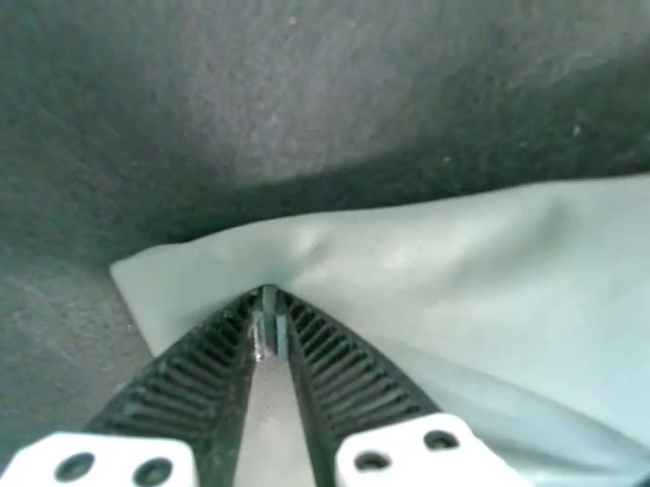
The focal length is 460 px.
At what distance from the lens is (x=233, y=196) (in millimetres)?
135

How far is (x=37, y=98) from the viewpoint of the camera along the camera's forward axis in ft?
0.410

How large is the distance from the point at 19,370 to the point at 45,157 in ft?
0.238

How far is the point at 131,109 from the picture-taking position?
126mm

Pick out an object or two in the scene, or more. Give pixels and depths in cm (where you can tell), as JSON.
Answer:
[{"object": "grey shirt", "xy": [437, 274]}, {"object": "table", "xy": [305, 91], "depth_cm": 12.6}]

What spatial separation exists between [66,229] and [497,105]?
0.129 m

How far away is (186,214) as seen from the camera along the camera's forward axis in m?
0.136

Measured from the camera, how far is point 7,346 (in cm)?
14.8

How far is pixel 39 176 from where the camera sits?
131 millimetres

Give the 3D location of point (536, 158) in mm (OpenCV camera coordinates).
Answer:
(62, -24, 134)

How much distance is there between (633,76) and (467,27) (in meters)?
0.049

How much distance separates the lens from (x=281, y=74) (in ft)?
0.409

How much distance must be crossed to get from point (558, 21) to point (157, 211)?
123 mm

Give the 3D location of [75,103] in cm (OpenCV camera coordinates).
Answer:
(-6.8, -3.8, 12.6)

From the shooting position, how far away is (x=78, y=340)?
0.148 meters
